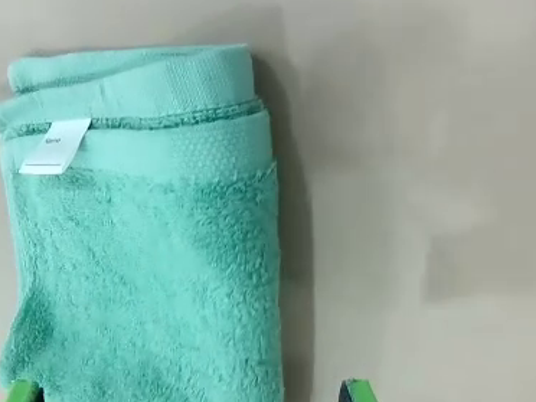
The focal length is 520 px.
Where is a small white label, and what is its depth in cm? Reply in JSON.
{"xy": [52, 157], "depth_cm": 22.8}
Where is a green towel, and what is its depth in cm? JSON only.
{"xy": [147, 327], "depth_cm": 23.2}
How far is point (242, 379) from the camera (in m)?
0.197
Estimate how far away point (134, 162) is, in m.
0.200
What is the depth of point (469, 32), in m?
0.142
